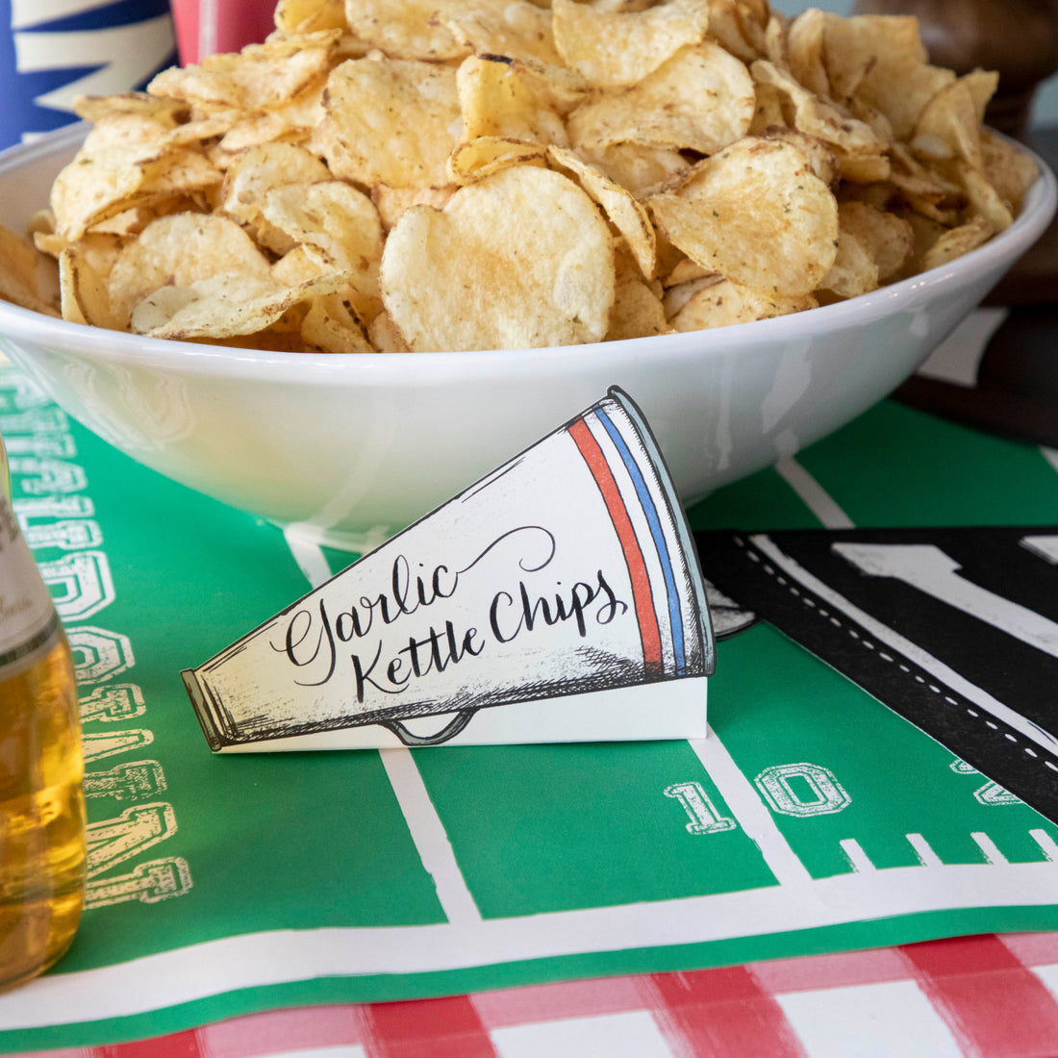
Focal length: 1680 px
Q: Looking at the kettle cooked chip at (501,265), how wide is it?
A: around 5.3 centimeters
Q: Give an estimate of the overall length of the megaphone place card.
A: around 11.5 centimeters
Q: In three-dimensional space, how far apart are the megaphone place card at (492,616) and the kettle cooked chip at (501,265)?
A: around 8.6 centimeters
Q: Looking at this photo, what's the depth of the megaphone place card?
A: around 36.8 centimeters
